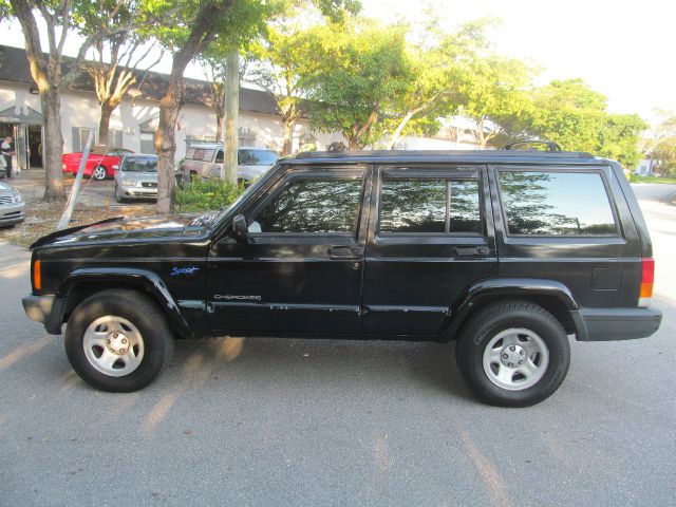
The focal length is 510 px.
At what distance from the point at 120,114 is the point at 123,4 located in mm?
13674

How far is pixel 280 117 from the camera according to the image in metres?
35.7

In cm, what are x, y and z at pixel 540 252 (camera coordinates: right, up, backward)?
(144, 0, -363)

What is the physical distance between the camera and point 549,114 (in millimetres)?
40812

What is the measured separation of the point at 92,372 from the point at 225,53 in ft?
32.2

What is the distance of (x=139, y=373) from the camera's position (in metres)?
3.81

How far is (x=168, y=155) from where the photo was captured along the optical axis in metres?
11.4

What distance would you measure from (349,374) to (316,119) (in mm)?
21748

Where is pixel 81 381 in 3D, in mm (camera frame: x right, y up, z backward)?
(-2021, -1013, -4039)

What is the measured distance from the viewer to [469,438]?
3346mm

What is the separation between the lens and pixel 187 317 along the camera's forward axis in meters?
3.82

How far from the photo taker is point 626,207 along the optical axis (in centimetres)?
365

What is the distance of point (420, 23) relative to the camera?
22766 millimetres

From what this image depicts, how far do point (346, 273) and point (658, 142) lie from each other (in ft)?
260

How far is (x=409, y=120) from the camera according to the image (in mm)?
28828

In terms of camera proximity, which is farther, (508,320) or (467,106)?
(467,106)

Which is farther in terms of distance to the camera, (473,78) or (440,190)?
(473,78)

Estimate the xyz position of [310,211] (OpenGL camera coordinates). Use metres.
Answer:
(-0.21, 0.31, -3.80)

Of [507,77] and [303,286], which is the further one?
[507,77]

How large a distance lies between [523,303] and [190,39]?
31.6ft

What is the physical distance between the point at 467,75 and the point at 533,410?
2085cm
